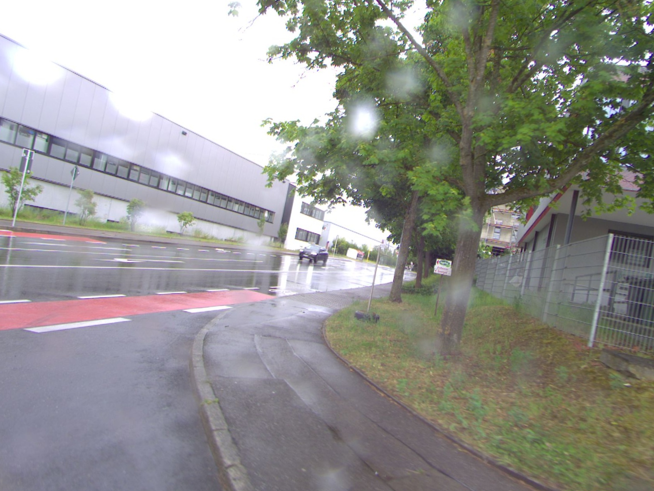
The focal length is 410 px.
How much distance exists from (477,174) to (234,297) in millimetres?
7596

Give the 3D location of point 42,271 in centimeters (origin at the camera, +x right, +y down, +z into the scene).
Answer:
(-675, 61, 1014)

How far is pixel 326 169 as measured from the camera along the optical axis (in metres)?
6.89

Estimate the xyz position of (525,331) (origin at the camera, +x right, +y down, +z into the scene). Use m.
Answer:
(3.65, 1.53, 7.32)

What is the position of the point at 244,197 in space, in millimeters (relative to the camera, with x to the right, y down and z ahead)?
(-9207, -5165, 47000)

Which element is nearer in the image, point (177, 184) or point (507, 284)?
point (507, 284)

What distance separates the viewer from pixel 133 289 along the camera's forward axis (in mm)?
9940

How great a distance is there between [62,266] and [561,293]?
12018 millimetres

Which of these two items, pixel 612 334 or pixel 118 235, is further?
pixel 118 235

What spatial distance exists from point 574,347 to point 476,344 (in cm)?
235

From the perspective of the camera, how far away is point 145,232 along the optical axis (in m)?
31.1

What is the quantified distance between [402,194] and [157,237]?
742 inches

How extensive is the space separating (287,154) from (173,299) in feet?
15.1

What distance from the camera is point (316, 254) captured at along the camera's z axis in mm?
40935

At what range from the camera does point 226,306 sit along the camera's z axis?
32.9 ft

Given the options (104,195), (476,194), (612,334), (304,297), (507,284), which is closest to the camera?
(476,194)

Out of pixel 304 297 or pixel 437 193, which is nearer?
pixel 437 193

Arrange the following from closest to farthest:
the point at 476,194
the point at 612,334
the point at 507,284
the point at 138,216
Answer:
1. the point at 476,194
2. the point at 612,334
3. the point at 507,284
4. the point at 138,216

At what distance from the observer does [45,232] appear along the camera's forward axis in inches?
745

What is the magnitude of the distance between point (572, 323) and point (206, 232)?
1549 inches

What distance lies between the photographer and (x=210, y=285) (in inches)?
512

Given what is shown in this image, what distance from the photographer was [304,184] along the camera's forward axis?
26.1ft

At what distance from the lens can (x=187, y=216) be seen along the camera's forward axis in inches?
1346
